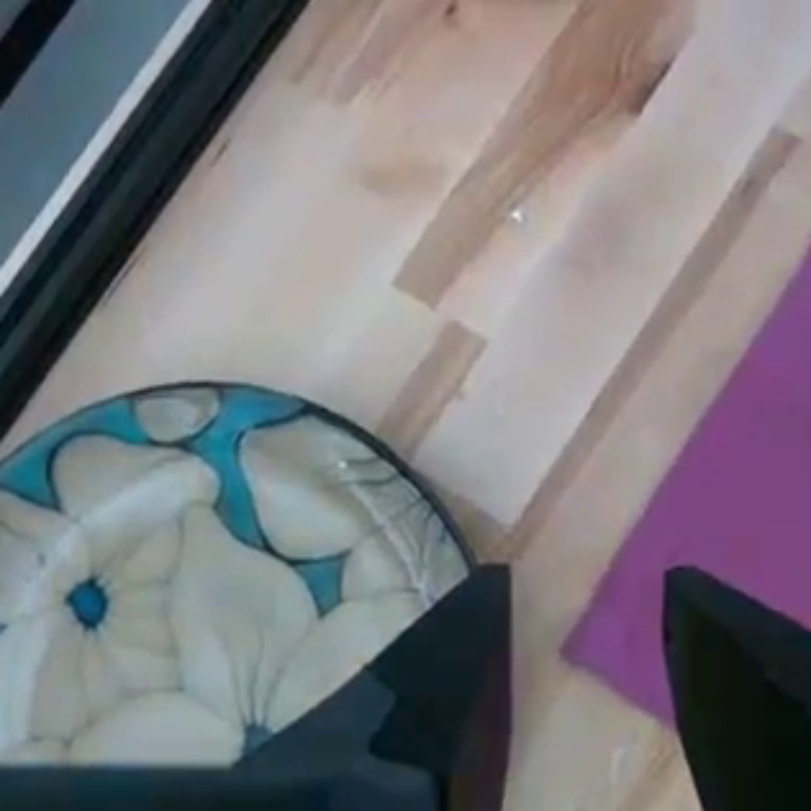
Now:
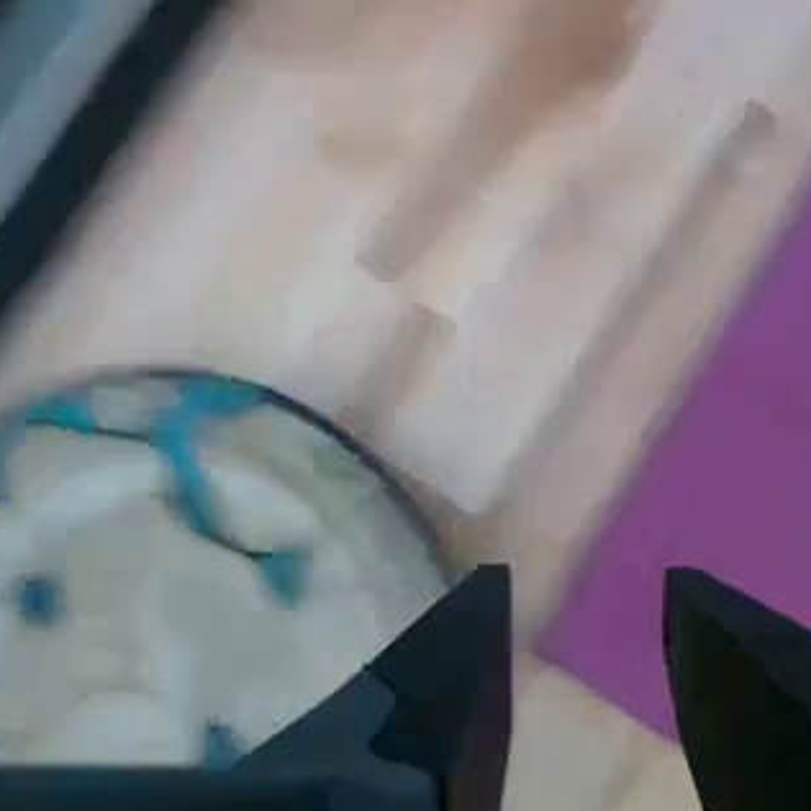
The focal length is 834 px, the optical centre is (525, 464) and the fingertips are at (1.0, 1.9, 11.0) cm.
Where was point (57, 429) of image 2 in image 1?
[108, 439]
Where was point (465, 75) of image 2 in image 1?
[497, 105]
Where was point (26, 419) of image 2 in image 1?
[78, 430]
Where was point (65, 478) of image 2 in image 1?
[115, 487]
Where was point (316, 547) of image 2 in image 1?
[354, 555]
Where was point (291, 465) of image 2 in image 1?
[330, 475]
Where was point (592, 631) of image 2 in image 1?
[615, 635]
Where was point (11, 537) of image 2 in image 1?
[63, 543]
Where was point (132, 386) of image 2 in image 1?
[177, 397]
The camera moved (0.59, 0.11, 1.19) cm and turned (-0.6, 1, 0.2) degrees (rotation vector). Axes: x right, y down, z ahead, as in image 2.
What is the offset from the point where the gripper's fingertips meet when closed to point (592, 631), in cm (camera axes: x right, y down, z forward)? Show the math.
Match in image 1: (615, 635)
Lens distortion: small
Corrected for the turn = (615, 635) rotated by (0.6, -1, -0.2) degrees = (601, 625)
Disparity in x = 601 - 592 = 9 px, too small to triangulate
Depth ~ 27.5 cm
Right of the camera = (x - centre x) * depth / focal length = (592 - 525) * 27.5 / 834 = 2.2 cm
Down from the camera = (y - centre y) * depth / focal length = (631 - 464) * 27.5 / 834 = 5.5 cm
Offset = (right, down, depth) - fingertips = (2.2, 5.5, 27.5) - (1.0, 1.9, 11.0) = (1.2, 3.6, 16.5) cm
Is that point where the fingertips would close? no
